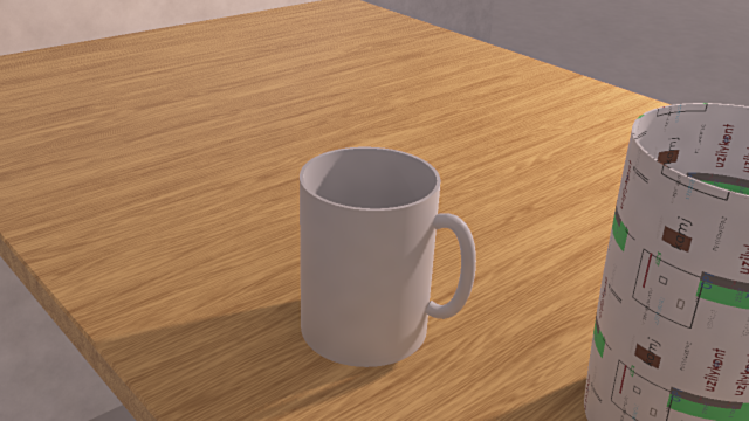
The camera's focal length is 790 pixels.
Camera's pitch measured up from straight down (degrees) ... 61
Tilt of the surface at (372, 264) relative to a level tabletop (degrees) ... 90
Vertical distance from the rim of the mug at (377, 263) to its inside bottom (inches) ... 4.7
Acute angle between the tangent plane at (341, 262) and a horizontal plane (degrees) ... 90
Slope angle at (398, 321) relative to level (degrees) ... 90
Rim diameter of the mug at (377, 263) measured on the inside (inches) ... 3.5
